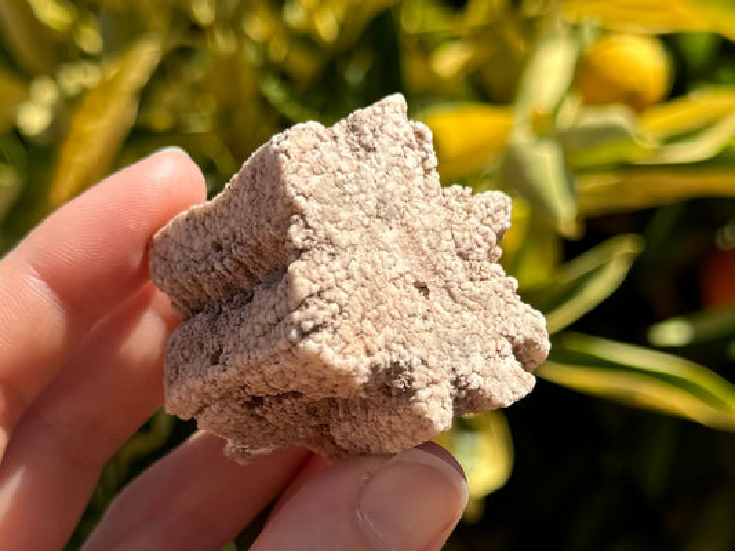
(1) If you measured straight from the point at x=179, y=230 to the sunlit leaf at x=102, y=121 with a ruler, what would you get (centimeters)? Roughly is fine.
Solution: 7cm
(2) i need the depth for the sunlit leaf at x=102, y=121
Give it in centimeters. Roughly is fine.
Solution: 42cm
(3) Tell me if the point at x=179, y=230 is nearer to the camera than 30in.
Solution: yes
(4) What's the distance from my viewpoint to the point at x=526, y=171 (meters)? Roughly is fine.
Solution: 0.41m
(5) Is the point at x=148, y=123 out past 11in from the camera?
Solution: yes
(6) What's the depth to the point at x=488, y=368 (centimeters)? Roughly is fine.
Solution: 35cm
